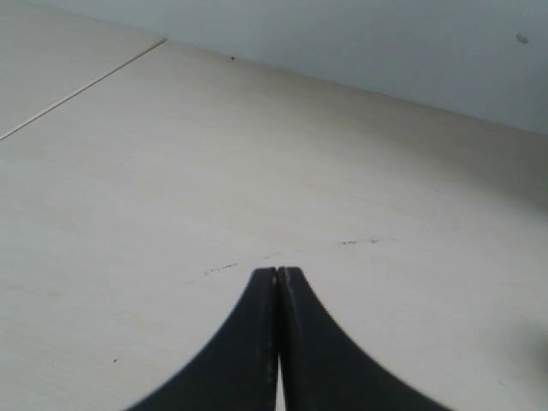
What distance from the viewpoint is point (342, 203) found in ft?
1.411

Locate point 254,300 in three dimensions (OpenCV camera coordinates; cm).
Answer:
(-0.4, 2.6, 9.5)

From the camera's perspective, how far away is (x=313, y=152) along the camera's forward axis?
1.635 ft

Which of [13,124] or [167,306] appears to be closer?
[167,306]

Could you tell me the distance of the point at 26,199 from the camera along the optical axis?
369mm

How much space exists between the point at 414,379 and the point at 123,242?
0.241 metres

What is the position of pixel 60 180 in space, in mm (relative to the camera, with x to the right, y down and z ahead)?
(-197, -6, 395)

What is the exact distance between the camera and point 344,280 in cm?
34.9

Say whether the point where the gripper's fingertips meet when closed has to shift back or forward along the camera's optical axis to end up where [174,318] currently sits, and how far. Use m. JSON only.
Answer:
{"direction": "forward", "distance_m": 0.178}

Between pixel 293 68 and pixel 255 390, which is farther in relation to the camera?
pixel 293 68

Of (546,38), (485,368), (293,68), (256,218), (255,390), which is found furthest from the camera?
(293,68)

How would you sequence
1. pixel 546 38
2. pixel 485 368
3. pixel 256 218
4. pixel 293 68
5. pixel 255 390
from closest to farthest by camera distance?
pixel 255 390, pixel 485 368, pixel 256 218, pixel 546 38, pixel 293 68

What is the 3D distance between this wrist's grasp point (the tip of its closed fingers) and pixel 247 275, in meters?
0.223

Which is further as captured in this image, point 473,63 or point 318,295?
point 473,63

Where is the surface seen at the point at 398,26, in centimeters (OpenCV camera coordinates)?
(17.9, -22.8, 60.4)

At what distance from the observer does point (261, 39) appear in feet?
2.195

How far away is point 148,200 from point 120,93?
0.704ft

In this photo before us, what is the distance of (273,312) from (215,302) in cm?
23.3

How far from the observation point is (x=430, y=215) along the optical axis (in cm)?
43.6

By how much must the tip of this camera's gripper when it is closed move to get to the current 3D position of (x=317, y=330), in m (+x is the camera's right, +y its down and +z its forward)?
(0.007, -0.004, -0.037)

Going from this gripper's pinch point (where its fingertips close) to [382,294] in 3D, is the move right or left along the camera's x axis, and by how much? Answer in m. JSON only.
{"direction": "right", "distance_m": 0.087}

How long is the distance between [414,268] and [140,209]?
0.816 ft

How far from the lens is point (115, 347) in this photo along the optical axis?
27.6cm

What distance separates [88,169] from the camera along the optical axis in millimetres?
412

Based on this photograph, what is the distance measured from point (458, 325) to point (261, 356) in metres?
0.305

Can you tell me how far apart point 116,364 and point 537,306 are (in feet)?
1.093

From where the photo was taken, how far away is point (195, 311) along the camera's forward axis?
30.5 cm
